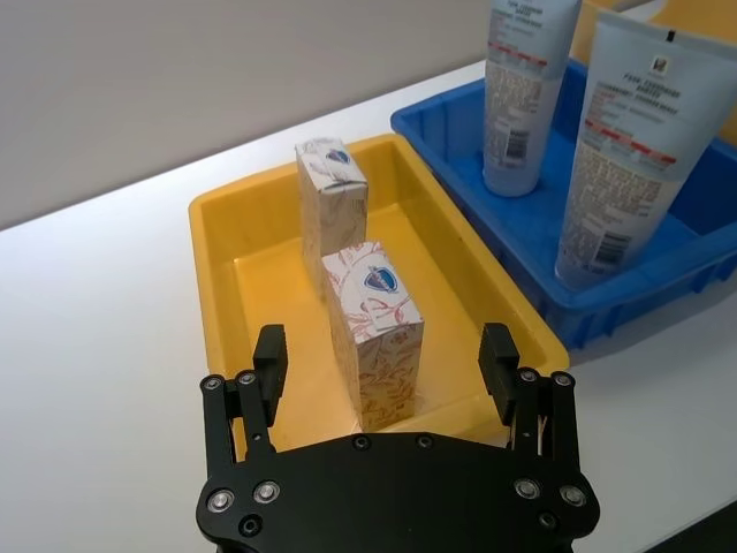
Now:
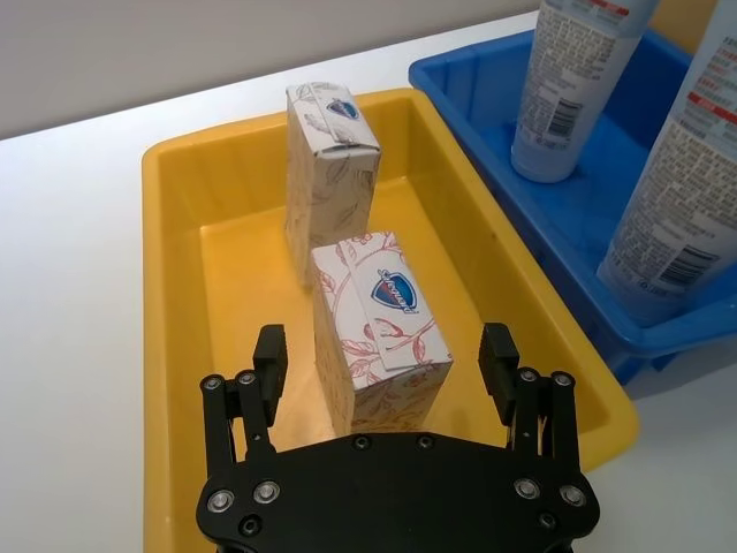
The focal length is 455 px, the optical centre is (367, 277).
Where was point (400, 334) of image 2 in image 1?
[385, 307]
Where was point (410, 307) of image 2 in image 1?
[392, 289]
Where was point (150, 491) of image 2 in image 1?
hidden
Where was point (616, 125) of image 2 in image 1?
[571, 143]
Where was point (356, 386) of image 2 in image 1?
[357, 342]
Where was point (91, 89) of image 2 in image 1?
[139, 159]
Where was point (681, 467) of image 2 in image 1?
[626, 405]
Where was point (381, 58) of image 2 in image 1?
[371, 108]
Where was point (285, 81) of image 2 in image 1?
[297, 134]
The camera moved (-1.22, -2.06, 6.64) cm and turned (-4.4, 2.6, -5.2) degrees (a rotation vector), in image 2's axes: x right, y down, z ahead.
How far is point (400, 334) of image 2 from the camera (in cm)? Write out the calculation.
Match in image 1: (385, 307)
Lens distortion: small
Without the rotation = (385, 307) rotated by (4.4, -2.6, 5.2) degrees = (363, 273)
Disparity in y = 273 - 334 = -61 px
Pixels from centre = 273 - 277 = -4 px
Depth = (focal length * move down - pixels from centre * move ahead) / disparity = (455 * (-2.06) - (-4) * 6.64) / (-61) = (-937.3 - (-26.56)) / (-61) = -910.74 / (-61) = 14.9 cm
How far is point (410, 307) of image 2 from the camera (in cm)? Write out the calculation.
Match in image 1: (392, 289)
Lens distortion: small
Without the rotation = (392, 289) rotated by (4.4, -2.6, 5.2) degrees = (372, 255)
Disparity in y = 255 - 307 = -52 px
Pixels from centre = 255 - 277 = -22 px
Depth = (focal length * move down - pixels from centre * move ahead) / disparity = (455 * (-2.06) - (-22) * 6.64) / (-52) = (-937.3 - (-146.08)) / (-52) = -791.22 / (-52) = 15.2 cm
